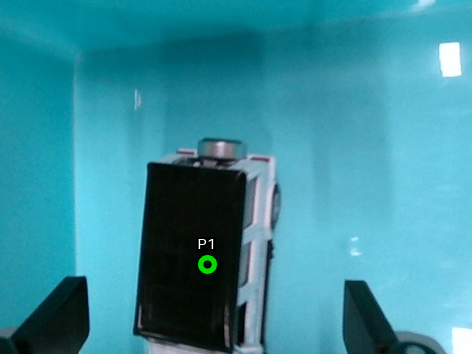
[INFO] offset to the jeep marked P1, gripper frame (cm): 1 left, 1 up and 1 forward
